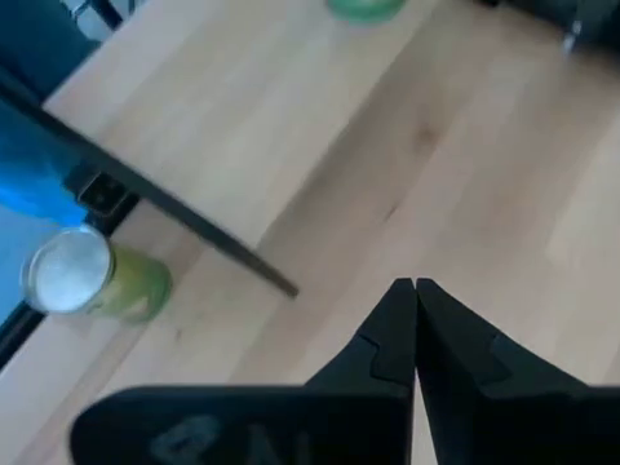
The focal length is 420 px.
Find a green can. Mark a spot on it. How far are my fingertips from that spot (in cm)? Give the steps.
Where the fingertips would meet: at (408, 300), depth ≈ 10.9 cm
Green can: at (87, 277), depth ≈ 30.9 cm
Forward = object depth - fingertip depth = 30.9 - 10.9 = 20.0 cm
Right of the fingertips ≈ -22.1 cm
Down from the fingertips ≈ 1.7 cm
Total distance = √(forward² + right² + down²) = √(20.0² + (-22.1)² + 1.7²) = 29.9 cm
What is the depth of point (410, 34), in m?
0.301
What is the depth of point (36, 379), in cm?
38.4
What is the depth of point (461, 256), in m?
0.399
